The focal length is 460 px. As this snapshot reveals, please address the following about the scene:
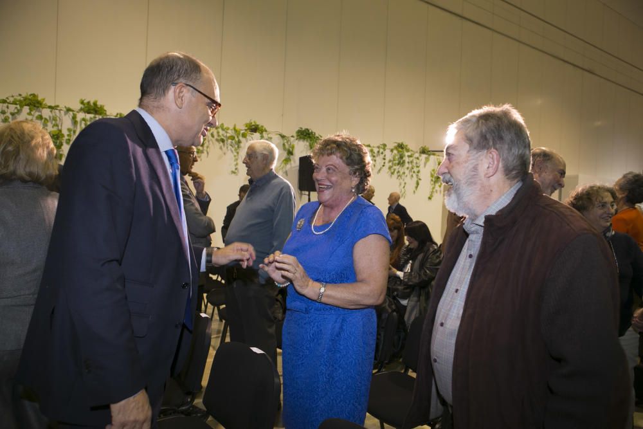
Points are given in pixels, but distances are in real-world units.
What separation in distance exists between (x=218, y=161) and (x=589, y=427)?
247 inches

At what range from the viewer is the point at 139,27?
6.55 meters

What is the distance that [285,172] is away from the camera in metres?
7.77

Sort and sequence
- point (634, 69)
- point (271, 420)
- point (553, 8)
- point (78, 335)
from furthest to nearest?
point (634, 69) > point (553, 8) > point (271, 420) > point (78, 335)

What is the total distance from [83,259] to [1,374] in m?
1.29

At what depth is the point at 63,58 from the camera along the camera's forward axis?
5.99m

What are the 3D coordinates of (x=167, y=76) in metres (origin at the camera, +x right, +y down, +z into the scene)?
(-0.54, -0.48, 1.61)

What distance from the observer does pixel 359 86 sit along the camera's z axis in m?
9.20

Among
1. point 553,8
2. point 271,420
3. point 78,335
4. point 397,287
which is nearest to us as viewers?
point 78,335

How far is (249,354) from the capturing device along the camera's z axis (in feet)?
6.81

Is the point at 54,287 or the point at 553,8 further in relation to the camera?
the point at 553,8

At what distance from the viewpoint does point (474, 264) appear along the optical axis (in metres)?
1.57

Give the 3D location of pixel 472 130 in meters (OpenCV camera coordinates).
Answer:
(0.52, -0.29, 1.60)

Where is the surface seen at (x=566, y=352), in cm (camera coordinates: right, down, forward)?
(66, 37, 126)

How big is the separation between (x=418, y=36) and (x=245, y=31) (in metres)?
4.31

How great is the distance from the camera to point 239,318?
3.67 metres

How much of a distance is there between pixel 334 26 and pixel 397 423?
783 cm

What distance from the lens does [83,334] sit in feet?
4.24

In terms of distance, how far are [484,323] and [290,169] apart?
21.5 ft

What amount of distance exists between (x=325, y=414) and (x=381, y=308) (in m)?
1.62

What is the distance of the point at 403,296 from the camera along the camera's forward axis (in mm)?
4262

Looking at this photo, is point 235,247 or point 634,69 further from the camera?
point 634,69

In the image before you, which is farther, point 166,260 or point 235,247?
point 235,247
